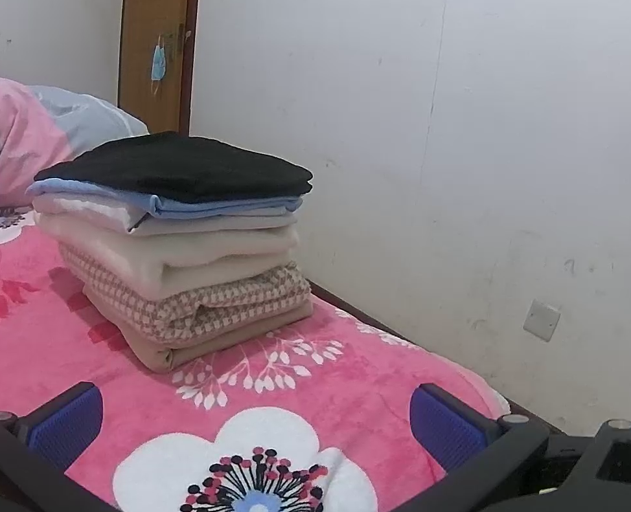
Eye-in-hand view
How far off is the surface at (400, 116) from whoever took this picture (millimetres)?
approximately 1319 millimetres

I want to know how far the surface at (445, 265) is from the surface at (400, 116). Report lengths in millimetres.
approximately 433 millimetres

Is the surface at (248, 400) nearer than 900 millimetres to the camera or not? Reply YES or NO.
YES

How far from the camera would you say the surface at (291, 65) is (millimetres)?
approximately 1586 millimetres

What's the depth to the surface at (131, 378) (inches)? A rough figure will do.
approximately 19 inches

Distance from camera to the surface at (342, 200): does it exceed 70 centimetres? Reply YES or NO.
YES

